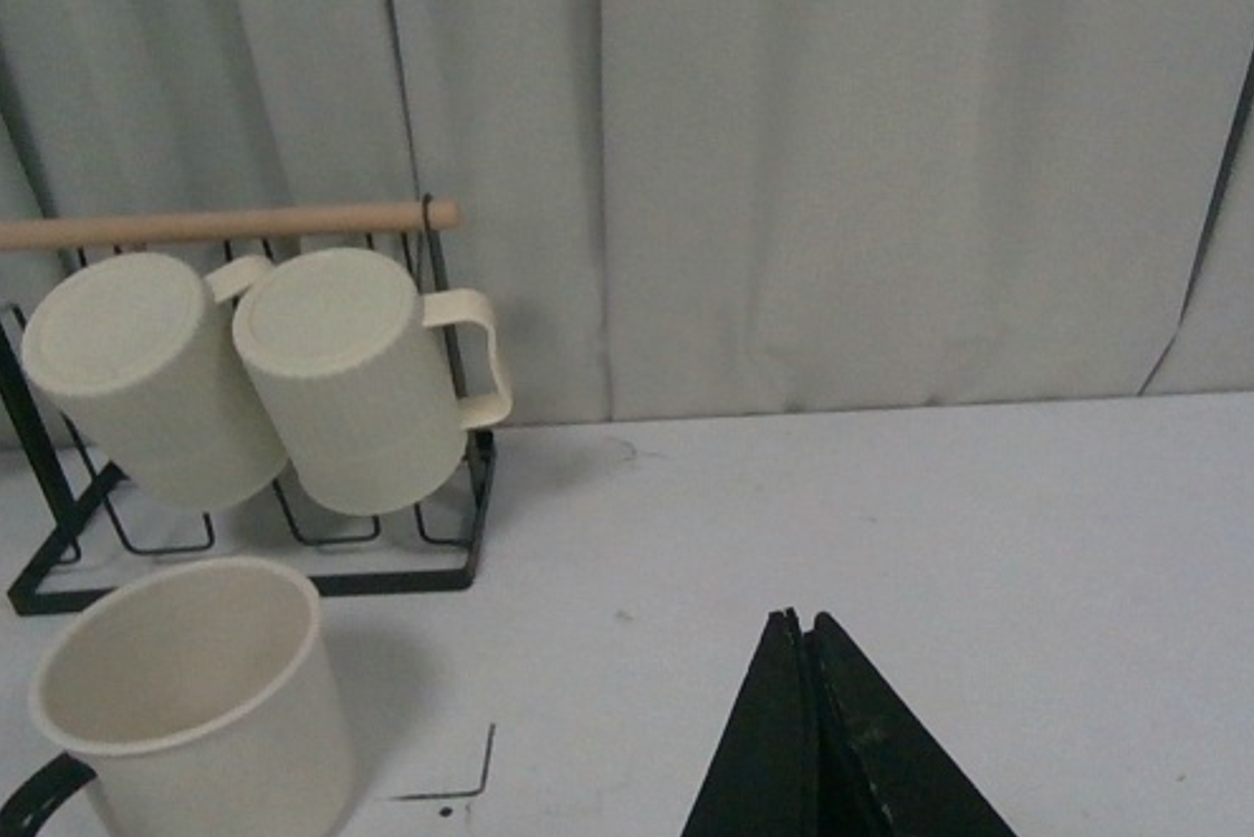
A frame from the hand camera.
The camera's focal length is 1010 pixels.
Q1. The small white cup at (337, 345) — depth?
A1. approx. 39.6 cm

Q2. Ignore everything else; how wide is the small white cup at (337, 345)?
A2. approx. 10.0 cm

